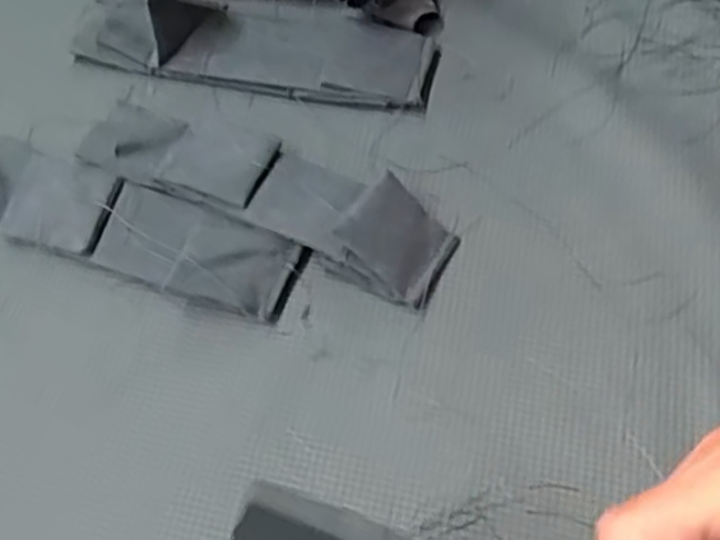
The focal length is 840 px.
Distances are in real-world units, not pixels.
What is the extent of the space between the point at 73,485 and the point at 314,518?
7.06 inches

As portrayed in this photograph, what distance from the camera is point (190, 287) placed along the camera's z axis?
0.39 metres

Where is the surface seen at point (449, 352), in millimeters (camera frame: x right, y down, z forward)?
(40, 37, 382)

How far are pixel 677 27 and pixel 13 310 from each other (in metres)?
0.38

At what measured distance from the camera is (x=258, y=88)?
0.46 m

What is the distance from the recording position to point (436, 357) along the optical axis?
0.38m

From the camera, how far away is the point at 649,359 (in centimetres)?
37.8

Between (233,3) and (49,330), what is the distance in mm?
228

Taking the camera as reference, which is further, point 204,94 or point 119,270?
point 204,94

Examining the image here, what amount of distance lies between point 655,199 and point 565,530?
168 mm

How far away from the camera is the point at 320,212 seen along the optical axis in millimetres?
401

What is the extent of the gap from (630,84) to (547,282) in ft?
0.42

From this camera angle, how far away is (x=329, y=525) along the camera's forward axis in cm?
22.2

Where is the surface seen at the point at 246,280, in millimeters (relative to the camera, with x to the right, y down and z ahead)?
(-53, 5, 390)

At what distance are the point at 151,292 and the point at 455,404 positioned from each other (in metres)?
0.15

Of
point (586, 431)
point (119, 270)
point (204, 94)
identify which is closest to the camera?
point (586, 431)

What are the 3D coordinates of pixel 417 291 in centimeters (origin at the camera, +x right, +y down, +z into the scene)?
(2.6, 1.0, 39.0)

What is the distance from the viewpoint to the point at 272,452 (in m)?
0.36

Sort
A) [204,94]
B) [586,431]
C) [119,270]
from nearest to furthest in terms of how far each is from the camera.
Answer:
[586,431]
[119,270]
[204,94]

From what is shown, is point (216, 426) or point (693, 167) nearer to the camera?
point (216, 426)

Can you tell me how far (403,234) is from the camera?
1.295 ft

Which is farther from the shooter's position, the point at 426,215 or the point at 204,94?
the point at 204,94

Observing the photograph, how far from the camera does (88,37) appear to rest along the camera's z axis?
1.561 feet
